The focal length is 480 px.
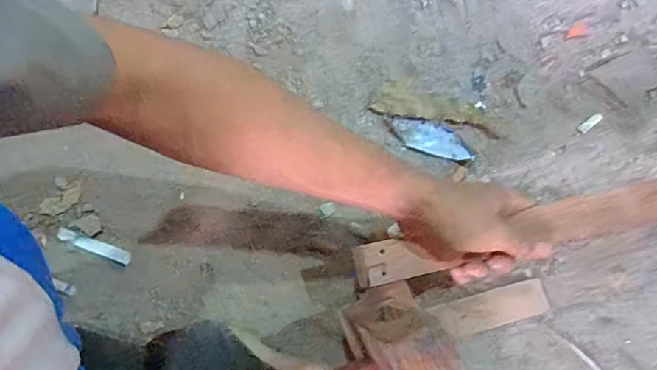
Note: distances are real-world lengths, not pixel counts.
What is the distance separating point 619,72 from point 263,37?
16.39 inches

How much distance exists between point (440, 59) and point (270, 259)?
0.996ft

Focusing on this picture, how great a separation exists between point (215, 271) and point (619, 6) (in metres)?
0.564

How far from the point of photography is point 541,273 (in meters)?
0.501

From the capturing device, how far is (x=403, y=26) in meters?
0.568

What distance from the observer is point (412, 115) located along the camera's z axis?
1.763 feet

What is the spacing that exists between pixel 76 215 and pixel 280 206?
216mm

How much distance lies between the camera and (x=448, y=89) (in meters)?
0.551

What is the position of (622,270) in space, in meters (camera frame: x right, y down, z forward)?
(0.309, 0.089, 0.500)

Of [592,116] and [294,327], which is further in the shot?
[592,116]

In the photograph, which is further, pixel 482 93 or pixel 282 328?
pixel 482 93

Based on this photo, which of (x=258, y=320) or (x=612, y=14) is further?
(x=612, y=14)

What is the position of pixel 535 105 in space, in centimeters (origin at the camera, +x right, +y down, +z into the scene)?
(23.7, -9.0, 54.4)

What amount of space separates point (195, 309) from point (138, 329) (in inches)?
2.31

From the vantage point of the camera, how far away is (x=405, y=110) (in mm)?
538

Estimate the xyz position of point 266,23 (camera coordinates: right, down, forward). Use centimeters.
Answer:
(-7.4, -19.2, 56.8)

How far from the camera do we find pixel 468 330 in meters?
0.484

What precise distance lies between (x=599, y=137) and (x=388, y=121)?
0.239 meters

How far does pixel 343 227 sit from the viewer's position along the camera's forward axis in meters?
0.507

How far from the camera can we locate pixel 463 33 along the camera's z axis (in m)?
0.568

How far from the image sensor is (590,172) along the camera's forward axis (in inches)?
20.68
